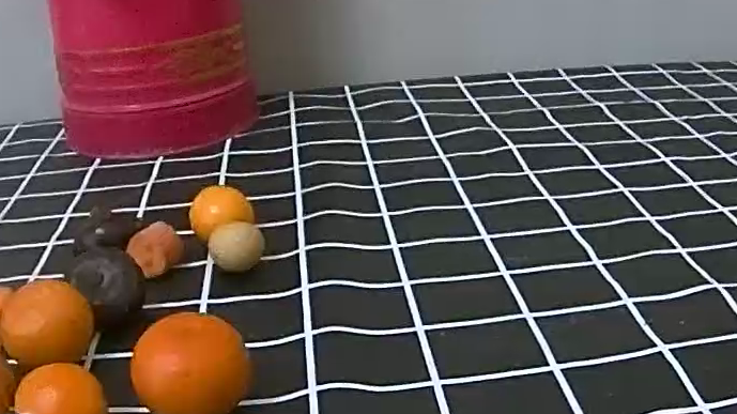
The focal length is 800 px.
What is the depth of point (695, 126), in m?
0.519
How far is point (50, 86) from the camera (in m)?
0.656
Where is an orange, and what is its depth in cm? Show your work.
Pixel: (188, 362)
Endpoints: (131, 370), (250, 370)
Size in pixels = 250 − 131 = 119 px
Actual size ≈ 4.1 cm
Distance = focal length × actual size / size in pixels = 800 × 4.1 / 119 = 27.6 cm
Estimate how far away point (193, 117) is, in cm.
53.9
